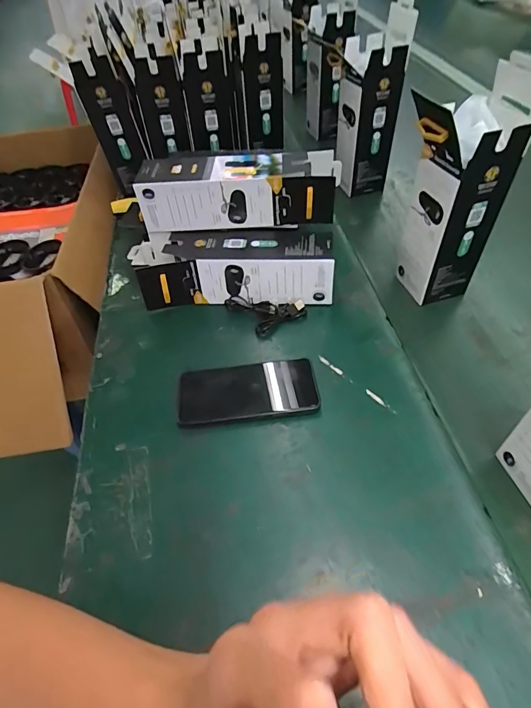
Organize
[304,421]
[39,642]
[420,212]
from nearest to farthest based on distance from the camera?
[39,642], [304,421], [420,212]

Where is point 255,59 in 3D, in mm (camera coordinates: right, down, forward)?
(-18, -524, 725)

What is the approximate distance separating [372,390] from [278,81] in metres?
0.629

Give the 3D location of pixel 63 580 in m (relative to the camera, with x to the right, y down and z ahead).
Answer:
(-0.187, 0.210, 0.377)

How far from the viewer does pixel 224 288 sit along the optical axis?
0.575 meters

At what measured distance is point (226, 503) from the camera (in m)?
0.417

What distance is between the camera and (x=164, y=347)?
21.77 inches

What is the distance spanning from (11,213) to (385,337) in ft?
3.010

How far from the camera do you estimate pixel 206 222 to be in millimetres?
587

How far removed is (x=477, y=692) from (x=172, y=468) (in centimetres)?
33.2

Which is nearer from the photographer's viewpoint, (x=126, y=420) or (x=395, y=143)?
(x=126, y=420)

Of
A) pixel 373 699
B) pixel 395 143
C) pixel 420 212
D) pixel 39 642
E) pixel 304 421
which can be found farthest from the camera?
pixel 395 143

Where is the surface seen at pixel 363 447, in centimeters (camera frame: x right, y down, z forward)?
(10.6, 10.0, 43.7)

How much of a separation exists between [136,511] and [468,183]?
501mm

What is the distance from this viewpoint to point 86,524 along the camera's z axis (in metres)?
0.404

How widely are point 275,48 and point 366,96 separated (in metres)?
0.203

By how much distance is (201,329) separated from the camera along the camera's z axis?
1.848 ft

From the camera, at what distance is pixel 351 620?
0.153 metres

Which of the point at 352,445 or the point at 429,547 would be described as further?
the point at 352,445

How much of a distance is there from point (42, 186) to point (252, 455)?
1.070 m

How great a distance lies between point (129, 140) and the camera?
28.84 inches

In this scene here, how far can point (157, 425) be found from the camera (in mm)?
471

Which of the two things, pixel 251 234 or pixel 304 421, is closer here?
pixel 304 421
